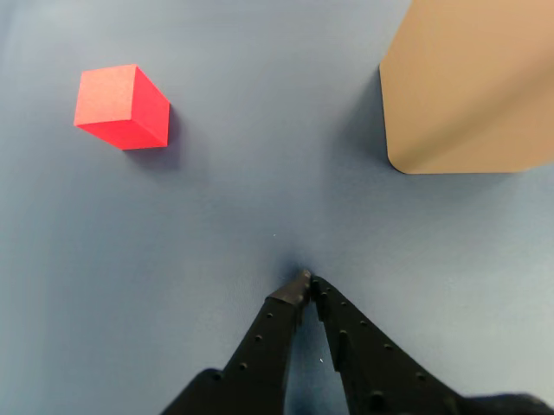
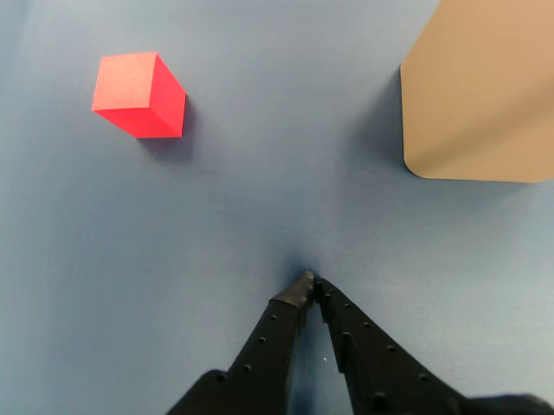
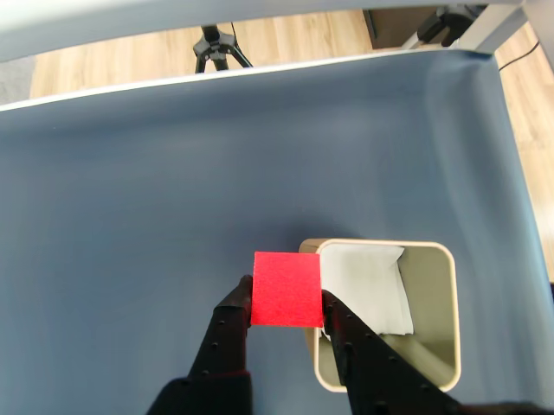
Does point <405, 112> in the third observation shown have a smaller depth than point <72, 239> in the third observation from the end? No.
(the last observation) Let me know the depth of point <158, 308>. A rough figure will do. Roughly 22 centimetres.
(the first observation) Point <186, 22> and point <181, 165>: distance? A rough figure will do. Roughly 12 centimetres.
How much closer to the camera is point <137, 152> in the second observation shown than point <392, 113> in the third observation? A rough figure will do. 8 centimetres.
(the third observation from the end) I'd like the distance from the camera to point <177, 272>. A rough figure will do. Roughly 15 centimetres.
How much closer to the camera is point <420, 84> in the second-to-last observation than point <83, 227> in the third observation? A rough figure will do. 9 centimetres.
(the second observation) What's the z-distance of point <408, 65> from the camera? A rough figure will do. Roughly 15 centimetres.
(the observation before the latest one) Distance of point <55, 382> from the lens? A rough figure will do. Roughly 15 centimetres.
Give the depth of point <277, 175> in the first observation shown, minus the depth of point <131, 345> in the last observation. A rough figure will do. -7 centimetres.
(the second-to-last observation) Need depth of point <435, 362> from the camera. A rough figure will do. Roughly 13 centimetres.
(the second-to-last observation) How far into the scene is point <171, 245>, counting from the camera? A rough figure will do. Roughly 16 centimetres.
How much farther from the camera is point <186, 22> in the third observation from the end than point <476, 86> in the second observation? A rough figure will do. 8 centimetres.
